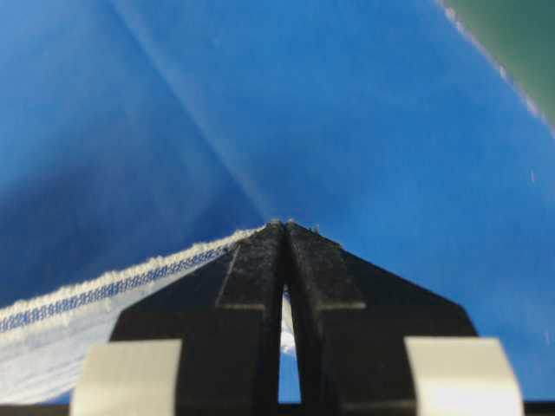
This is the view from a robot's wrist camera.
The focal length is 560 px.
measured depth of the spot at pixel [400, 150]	34.1 centimeters.
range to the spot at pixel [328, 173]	33.8 centimeters.
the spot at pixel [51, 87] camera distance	36.3 centimeters.
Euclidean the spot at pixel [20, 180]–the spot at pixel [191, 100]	11.6 centimeters.
